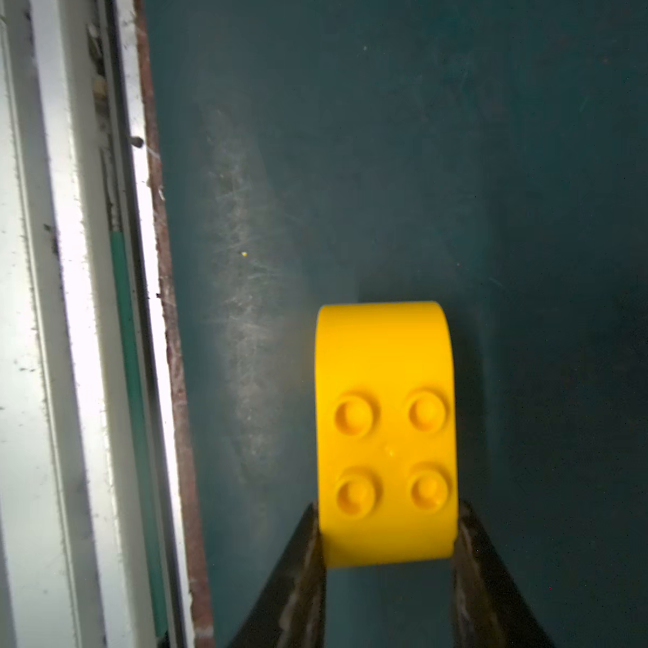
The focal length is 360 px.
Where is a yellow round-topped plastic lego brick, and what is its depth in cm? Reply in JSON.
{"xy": [386, 428], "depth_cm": 8.4}
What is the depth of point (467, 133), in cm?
12.2
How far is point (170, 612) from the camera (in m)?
0.124
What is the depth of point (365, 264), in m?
0.122
